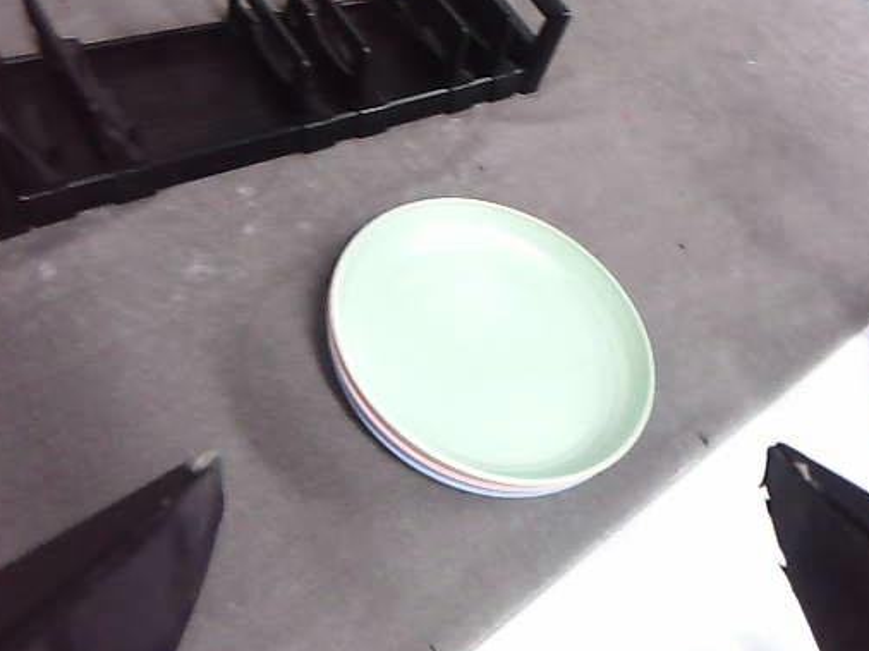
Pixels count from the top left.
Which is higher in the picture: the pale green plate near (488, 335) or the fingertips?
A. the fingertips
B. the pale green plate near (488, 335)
B
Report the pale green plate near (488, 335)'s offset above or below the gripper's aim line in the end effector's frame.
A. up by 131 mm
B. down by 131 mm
B
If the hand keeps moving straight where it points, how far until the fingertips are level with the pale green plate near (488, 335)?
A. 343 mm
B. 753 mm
A
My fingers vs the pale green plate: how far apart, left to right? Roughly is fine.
Left by 6 mm
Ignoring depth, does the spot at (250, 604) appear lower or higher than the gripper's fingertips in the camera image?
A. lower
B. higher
A
